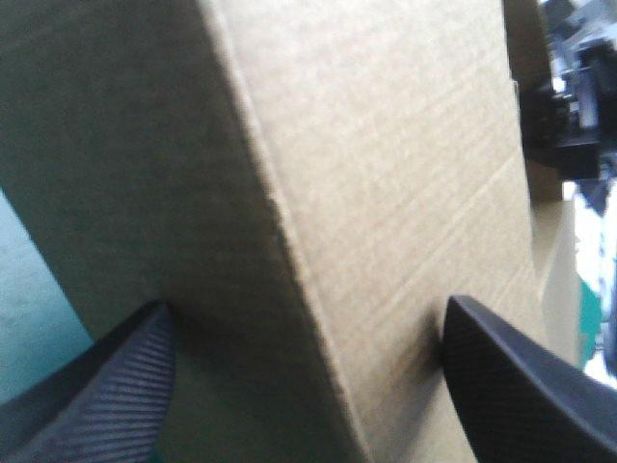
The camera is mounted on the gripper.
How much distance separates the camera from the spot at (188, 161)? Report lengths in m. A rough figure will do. 0.09 meters
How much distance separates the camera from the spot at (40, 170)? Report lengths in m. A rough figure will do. 0.13 meters
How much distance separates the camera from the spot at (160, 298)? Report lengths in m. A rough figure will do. 0.12 meters
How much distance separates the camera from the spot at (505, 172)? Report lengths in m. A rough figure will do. 0.18 meters
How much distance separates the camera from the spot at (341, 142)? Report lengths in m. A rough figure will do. 0.10 meters
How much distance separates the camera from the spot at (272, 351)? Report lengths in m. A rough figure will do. 0.10 meters
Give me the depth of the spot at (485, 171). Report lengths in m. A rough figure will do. 0.16 meters
